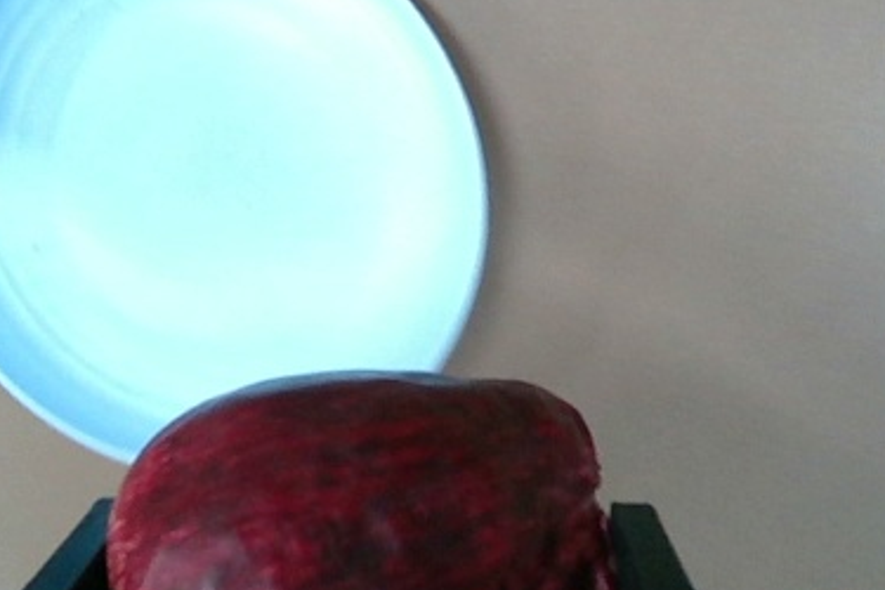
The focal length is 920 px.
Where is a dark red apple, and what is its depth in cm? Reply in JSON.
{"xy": [364, 574], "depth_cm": 11.8}
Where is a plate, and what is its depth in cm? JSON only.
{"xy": [192, 149], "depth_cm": 31.3}
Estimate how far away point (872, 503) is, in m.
0.32
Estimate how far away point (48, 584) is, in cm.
12.4
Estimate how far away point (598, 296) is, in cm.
31.1
